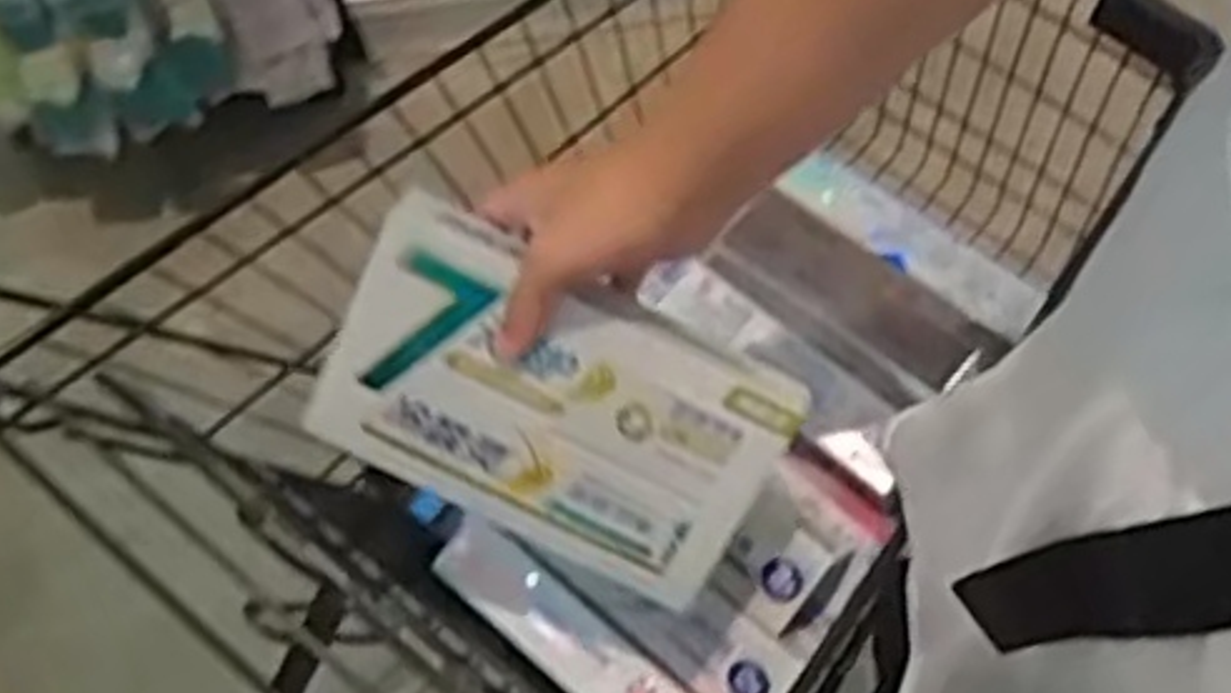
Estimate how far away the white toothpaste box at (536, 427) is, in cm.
70.0
